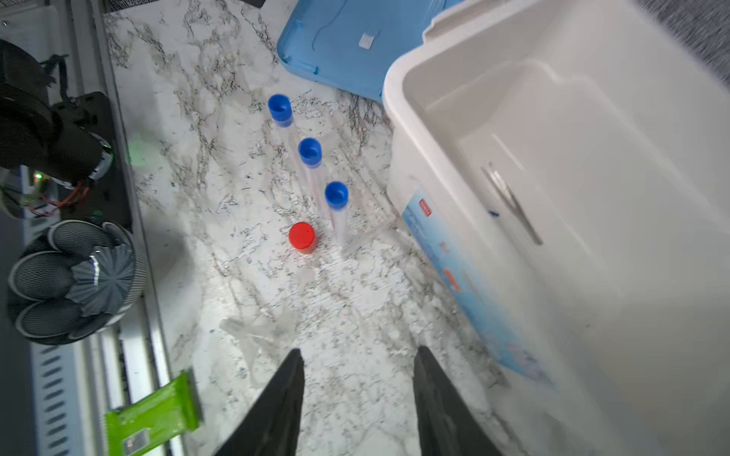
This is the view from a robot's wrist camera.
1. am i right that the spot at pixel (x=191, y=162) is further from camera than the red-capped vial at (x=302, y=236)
yes
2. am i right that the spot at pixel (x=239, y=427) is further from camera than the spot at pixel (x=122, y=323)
no
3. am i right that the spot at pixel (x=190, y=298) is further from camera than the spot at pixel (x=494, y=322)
yes
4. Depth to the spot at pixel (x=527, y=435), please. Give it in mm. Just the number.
274
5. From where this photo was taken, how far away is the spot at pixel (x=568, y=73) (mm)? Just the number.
265
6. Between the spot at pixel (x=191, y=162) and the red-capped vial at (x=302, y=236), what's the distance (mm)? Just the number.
193
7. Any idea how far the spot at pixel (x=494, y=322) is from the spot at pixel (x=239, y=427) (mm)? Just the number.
229
